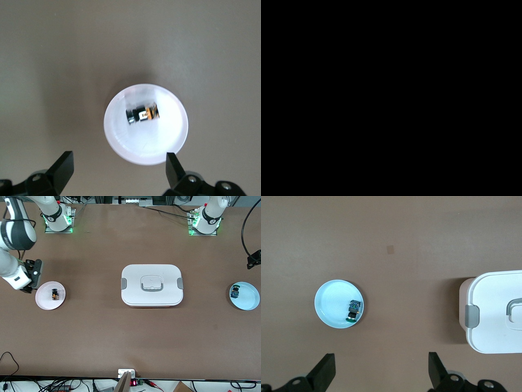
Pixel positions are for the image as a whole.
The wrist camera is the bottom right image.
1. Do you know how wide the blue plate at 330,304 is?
0.187 m
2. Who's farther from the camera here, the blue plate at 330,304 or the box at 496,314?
the blue plate
